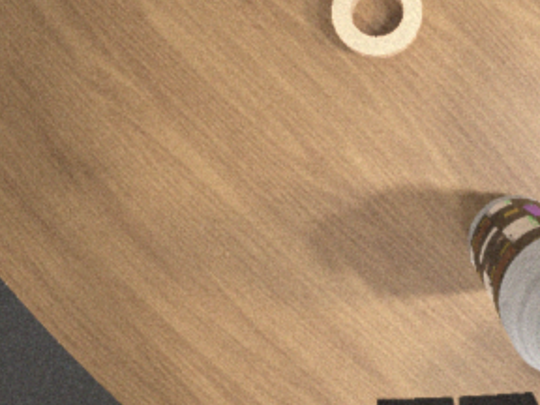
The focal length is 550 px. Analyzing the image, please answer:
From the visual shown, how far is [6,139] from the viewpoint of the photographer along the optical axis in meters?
0.400

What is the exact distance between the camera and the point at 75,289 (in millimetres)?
404

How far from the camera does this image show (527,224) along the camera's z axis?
0.796ft

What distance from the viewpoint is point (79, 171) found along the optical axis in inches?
15.25

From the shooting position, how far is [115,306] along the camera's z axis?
0.398m

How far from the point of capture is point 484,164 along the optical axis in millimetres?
323

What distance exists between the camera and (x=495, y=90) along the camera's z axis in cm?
31.4

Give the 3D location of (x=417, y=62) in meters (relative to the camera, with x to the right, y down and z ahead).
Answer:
(0.089, -0.088, 0.323)

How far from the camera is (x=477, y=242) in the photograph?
0.297 m

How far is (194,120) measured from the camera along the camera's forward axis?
1.186 feet

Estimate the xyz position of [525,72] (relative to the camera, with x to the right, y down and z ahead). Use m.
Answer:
(0.157, -0.084, 0.308)
